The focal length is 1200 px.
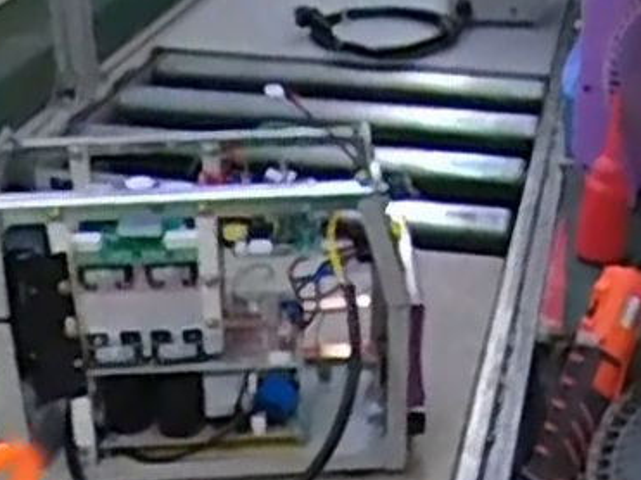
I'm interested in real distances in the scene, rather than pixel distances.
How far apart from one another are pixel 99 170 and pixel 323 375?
259 mm

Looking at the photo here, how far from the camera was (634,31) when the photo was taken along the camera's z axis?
1.16 m

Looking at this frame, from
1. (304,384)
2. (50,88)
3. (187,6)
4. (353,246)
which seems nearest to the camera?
(353,246)

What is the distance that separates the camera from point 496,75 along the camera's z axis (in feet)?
6.30

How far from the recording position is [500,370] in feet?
3.52

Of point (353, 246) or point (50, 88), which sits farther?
point (50, 88)

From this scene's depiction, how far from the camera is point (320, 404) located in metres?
0.99

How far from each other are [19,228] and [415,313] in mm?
281

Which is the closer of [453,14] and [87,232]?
[87,232]

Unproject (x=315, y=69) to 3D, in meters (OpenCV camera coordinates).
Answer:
(-0.008, -0.269, 1.912)

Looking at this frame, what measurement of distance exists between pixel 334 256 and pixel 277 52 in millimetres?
1125

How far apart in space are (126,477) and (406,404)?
8.86 inches

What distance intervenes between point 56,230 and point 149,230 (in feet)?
0.21

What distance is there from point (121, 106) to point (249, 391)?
98.1 cm

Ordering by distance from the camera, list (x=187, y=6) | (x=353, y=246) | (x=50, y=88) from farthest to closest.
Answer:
(x=187, y=6) → (x=50, y=88) → (x=353, y=246)

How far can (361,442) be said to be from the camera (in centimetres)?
92.4

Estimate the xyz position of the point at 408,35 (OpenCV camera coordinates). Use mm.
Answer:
(145, -337, 1984)

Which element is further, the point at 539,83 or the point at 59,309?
the point at 539,83

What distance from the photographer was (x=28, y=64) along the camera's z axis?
1.69 metres

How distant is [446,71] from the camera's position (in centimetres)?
192.8

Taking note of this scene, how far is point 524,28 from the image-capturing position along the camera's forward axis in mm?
2021

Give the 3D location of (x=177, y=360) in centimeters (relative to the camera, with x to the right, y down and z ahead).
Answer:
(-10.5, 8.8, 89.1)

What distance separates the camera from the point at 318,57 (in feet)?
6.20
